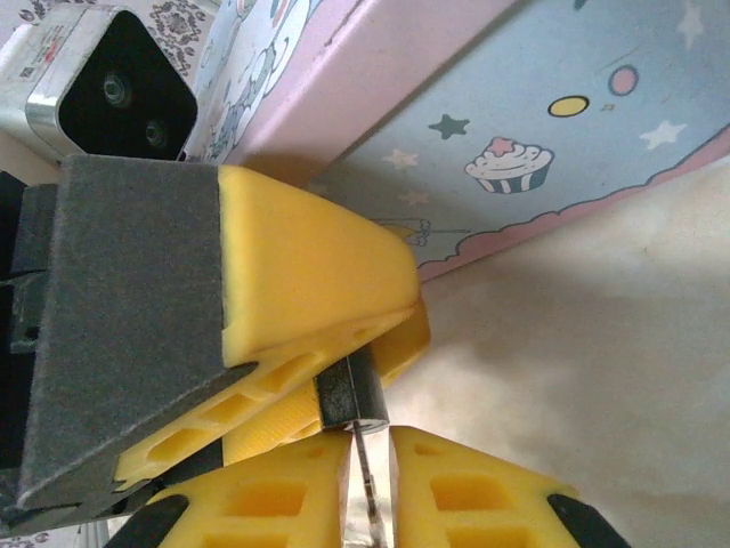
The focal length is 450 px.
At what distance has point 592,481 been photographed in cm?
9.4

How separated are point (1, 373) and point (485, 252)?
0.379 feet

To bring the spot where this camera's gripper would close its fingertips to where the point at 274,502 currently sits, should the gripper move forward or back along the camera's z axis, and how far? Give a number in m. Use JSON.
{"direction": "back", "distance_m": 0.023}

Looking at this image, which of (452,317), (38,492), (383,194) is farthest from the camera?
(452,317)

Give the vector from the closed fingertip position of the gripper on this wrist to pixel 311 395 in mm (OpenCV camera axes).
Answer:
(-13, -9, 10)

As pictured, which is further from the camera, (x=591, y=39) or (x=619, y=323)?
(x=619, y=323)

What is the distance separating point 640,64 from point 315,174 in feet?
0.197

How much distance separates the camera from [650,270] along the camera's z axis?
0.096 metres

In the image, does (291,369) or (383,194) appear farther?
(383,194)

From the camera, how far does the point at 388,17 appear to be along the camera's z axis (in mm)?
63

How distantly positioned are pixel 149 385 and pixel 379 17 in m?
0.061

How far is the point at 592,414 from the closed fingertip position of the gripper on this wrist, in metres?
0.050

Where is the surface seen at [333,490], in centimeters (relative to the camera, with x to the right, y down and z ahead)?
(-0.5, 3.1, 6.6)

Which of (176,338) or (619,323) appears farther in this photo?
(619,323)

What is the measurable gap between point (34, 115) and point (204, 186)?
3.11 inches

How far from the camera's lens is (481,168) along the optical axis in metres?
0.093

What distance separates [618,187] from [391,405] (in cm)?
9.6

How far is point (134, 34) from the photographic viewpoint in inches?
5.06

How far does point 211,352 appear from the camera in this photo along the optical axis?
0.065m

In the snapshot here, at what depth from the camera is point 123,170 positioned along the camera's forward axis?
0.236 ft

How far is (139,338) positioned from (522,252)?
9.9 centimetres

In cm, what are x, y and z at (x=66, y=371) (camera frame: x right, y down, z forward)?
(-4.1, 1.3, 6.1)

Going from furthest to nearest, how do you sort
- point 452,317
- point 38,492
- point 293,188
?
point 452,317, point 293,188, point 38,492

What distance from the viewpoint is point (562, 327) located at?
0.109m

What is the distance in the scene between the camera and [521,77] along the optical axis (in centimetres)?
7.2

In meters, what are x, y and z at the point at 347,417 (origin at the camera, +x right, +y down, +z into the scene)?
(-0.003, 0.027, 0.087)

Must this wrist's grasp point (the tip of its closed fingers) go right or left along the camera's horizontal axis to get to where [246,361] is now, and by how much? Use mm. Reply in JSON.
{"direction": "left", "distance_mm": 18}
